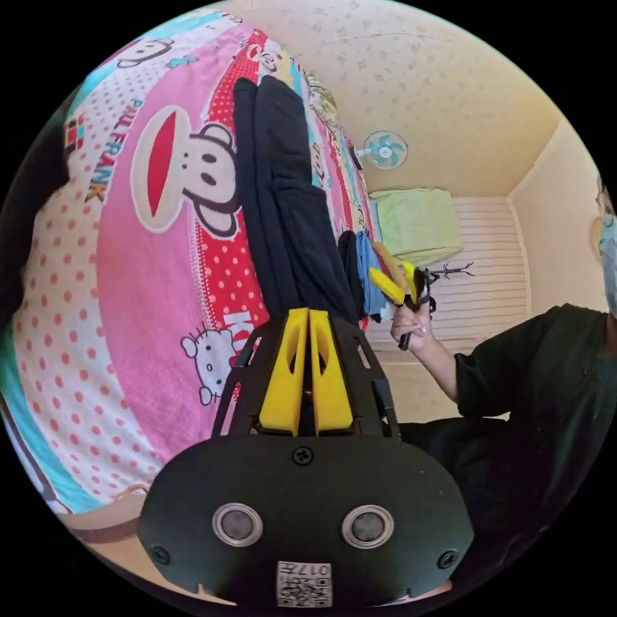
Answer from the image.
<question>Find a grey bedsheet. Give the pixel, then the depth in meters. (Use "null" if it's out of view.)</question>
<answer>null</answer>
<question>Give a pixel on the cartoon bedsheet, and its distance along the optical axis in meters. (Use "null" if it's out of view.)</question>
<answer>(160,308), 0.125 m</answer>
